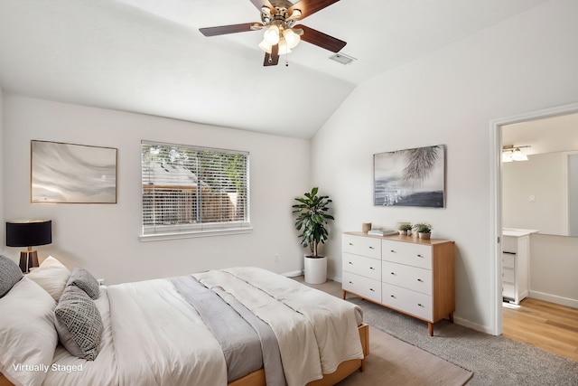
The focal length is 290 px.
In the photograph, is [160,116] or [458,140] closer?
[458,140]

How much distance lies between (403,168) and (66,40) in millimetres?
3810

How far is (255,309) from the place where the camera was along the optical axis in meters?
2.08

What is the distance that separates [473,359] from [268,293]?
6.04 ft

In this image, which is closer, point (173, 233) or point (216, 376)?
point (216, 376)

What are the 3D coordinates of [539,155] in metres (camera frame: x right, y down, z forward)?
(3.35, -0.50, 3.90)

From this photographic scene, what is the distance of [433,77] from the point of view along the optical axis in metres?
3.41

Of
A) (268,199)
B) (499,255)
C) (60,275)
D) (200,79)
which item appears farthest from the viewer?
(268,199)

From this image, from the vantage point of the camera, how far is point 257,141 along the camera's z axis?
475 cm

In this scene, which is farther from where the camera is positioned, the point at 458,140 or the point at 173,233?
the point at 173,233

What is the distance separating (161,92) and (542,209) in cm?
509

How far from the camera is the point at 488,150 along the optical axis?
9.69ft

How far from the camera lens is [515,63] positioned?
278cm

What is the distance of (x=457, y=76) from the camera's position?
3201 millimetres

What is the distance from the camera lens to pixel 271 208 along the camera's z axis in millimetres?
4863

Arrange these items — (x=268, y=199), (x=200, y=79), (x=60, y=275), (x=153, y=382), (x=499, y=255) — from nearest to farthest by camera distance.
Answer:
(x=153, y=382)
(x=60, y=275)
(x=499, y=255)
(x=200, y=79)
(x=268, y=199)

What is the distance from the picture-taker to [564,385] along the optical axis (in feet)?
6.98

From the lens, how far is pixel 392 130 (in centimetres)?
388

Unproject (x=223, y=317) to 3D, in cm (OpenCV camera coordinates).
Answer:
(-45, 85, 200)

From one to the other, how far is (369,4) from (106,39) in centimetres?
244

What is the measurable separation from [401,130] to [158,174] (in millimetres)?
3259

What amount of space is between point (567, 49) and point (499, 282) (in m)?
2.17

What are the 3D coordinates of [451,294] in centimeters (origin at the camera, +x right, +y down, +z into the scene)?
(175, 109, 315)
